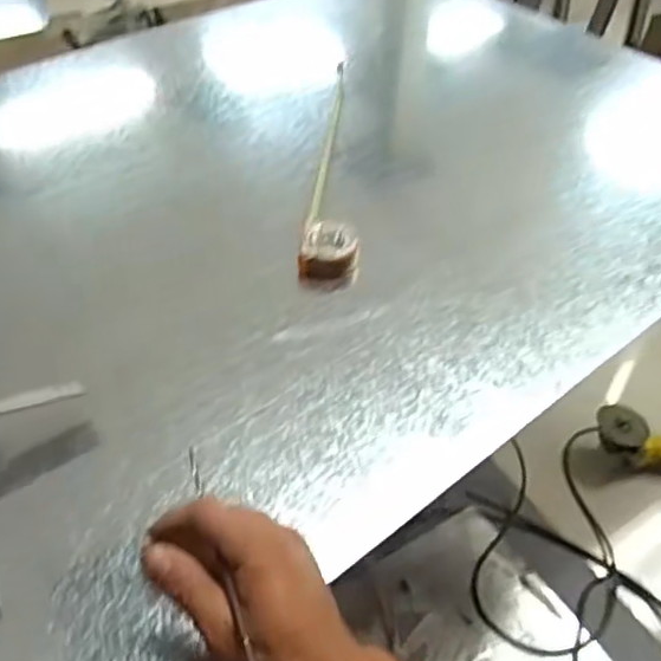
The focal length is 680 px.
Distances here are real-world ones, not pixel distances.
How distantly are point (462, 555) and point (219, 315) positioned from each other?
0.745 m

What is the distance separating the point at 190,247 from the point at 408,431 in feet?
1.047

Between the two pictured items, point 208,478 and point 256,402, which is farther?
point 256,402

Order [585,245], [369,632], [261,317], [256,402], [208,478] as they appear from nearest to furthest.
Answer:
[208,478] → [256,402] → [261,317] → [585,245] → [369,632]

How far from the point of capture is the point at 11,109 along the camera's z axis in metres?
0.832

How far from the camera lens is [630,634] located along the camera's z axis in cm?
115.1

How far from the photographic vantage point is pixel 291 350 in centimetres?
60.0

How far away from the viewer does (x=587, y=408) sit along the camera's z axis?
4.347 feet

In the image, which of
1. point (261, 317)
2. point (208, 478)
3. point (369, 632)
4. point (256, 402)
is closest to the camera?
point (208, 478)

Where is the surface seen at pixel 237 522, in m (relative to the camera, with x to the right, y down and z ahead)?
(-0.055, 0.111, 0.401)

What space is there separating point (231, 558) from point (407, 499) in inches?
6.27

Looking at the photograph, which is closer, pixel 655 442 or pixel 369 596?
pixel 369 596

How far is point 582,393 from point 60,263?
3.285 feet

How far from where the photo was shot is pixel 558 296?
66.2cm

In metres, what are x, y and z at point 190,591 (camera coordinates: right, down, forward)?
(-0.079, 0.146, 0.388)

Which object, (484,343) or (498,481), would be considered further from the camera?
(498,481)

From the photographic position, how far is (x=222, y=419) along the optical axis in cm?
54.8

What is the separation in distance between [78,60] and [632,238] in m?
0.758

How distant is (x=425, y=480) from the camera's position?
1.700 ft

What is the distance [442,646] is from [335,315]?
704 millimetres

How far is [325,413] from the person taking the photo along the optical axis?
0.555 meters

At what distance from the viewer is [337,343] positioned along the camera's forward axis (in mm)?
605

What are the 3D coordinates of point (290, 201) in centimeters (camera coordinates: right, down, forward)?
(-4.5, -14.2, 73.8)
